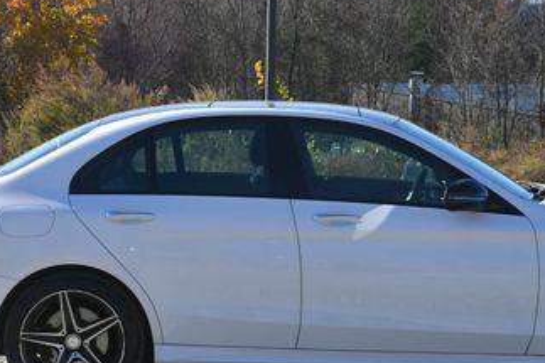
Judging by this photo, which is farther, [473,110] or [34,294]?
[473,110]

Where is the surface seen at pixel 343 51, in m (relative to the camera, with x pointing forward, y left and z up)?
(49.67, -3.09, 5.67)

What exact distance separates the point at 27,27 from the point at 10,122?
72.7 ft

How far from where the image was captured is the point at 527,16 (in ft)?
171

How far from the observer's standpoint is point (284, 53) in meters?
50.2

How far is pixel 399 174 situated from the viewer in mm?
5878

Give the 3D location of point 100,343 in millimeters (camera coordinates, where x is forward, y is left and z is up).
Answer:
(5803, 863, -814)

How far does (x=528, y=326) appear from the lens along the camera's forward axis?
5.69 metres

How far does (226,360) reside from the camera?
5782mm

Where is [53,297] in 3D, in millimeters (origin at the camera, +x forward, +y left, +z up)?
(5760, 1089, -579)

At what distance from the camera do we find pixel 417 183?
5849 mm

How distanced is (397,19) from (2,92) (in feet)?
61.0

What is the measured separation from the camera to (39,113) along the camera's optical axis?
19.5m

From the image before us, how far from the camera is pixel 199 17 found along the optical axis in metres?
54.7

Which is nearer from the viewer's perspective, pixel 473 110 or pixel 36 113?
pixel 36 113

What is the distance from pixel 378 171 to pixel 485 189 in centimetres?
56

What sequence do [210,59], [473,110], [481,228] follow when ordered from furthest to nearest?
[210,59], [473,110], [481,228]

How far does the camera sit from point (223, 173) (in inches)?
233

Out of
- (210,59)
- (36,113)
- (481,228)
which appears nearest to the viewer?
(481,228)

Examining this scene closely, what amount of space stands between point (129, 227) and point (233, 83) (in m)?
45.8

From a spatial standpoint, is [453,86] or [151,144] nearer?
[151,144]

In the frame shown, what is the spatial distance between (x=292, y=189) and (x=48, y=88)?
1504cm

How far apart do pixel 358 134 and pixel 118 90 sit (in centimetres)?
1431
